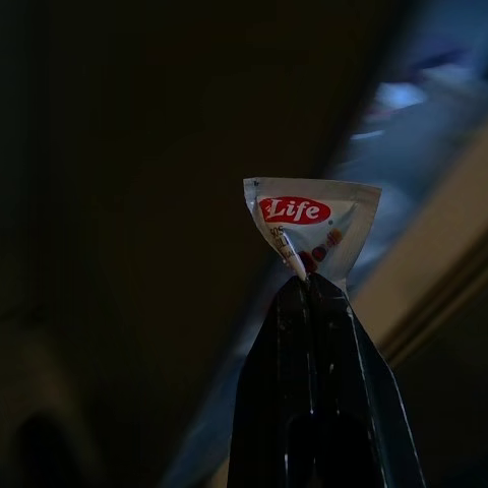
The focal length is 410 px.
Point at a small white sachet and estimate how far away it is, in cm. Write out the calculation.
Location: (308, 223)
Edges: (250, 211), (366, 240)
Size in pixels = √((366 - 250)² + (240 - 211)²) = 120 px
Real size ≈ 3.4 cm
Distance from the camera = focal length · real size / size in pixels = 410 · 3.4 / 120 = 11.6 cm
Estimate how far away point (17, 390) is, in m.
0.903
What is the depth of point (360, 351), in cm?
7.4
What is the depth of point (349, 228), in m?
0.114
